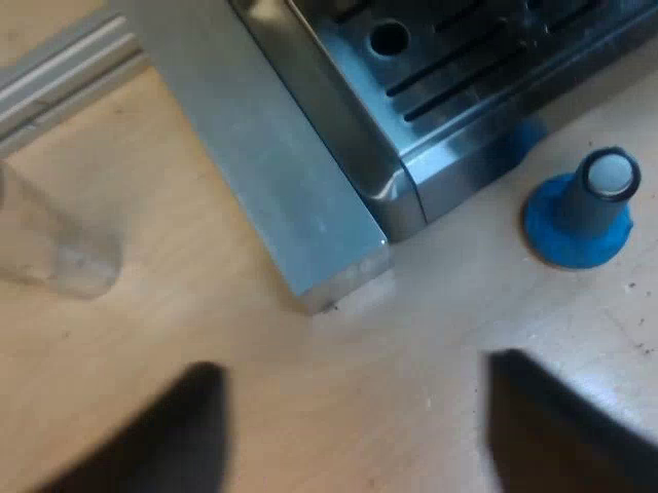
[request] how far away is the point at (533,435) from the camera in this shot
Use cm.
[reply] 9.9 cm
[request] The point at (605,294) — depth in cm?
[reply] 31.7 cm
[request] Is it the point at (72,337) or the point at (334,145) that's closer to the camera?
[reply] the point at (334,145)
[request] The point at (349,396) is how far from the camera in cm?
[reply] 32.1 cm
